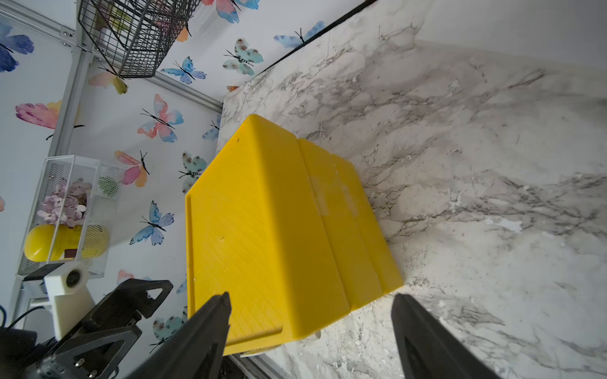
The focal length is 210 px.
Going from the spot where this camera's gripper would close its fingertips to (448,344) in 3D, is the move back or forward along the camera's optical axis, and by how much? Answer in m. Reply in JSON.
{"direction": "back", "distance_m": 0.032}

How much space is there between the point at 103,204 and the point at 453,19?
77.4 cm

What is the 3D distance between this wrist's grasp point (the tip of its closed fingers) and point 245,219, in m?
0.133

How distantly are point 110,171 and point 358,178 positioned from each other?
0.592 m

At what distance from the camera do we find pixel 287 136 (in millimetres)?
253

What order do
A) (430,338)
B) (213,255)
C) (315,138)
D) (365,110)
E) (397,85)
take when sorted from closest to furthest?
(430,338) < (213,255) < (397,85) < (365,110) < (315,138)

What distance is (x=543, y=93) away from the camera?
0.244 meters

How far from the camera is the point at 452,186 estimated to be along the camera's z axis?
290 millimetres

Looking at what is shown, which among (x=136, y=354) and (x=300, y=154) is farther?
(x=136, y=354)

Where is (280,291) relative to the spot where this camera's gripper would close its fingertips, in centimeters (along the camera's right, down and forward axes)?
(-1.9, 2.3, 6.8)

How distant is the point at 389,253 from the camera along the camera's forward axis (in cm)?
32.4

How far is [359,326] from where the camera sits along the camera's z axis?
344 mm

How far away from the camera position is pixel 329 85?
1.547ft

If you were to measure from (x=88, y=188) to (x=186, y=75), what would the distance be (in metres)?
0.432

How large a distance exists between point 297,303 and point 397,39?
0.430 metres

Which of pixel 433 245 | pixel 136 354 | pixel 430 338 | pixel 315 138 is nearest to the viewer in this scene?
pixel 430 338

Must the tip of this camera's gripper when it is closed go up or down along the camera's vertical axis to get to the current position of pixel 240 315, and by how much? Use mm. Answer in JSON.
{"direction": "down", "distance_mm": 59}

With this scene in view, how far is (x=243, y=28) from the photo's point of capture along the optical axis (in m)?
0.534

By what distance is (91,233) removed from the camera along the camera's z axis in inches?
19.19

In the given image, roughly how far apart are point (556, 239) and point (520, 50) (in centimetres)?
20.8

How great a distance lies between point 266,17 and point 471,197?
1.786 ft

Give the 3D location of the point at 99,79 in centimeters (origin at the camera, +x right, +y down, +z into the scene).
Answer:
(-60.9, -29.9, 62.6)

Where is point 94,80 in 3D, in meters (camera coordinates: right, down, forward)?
(-0.615, -0.293, 0.617)

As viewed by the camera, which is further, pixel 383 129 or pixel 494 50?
pixel 383 129

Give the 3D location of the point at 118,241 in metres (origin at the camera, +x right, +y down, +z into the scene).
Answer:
(-0.577, 0.153, 0.655)

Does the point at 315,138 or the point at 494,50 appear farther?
the point at 315,138

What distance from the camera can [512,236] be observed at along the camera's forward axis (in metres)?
0.244
